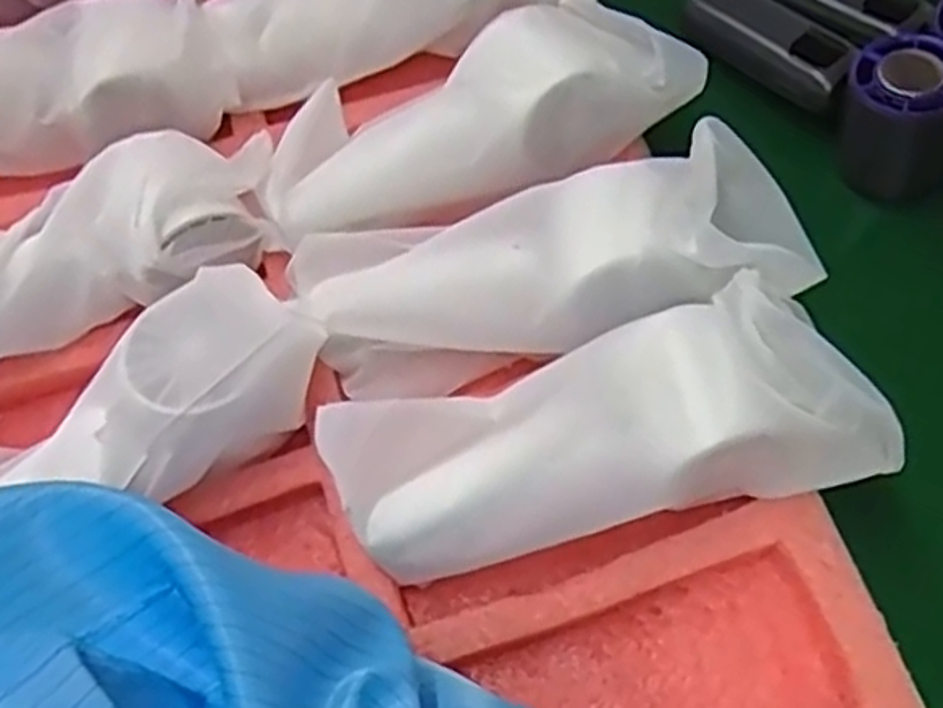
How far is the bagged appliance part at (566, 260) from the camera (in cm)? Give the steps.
Opposite edges: (320, 352), (796, 217)
Real size ~ 19.6 cm
Apparent size = sqrt((796 - 320)**2 + (352 - 217)**2) = 495 px
Focal length ~ 950 px
Distance = focal length * real size / apparent size = 950 * 19.6 / 495 = 37.6 cm
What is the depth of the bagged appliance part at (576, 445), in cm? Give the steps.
Opposite edges: (339, 495), (863, 373)
Real size ~ 19.6 cm
Apparent size = sqrt((863 - 339)**2 + (495 - 373)**2) = 538 px
Distance = focal length * real size / apparent size = 950 * 19.6 / 538 = 34.6 cm
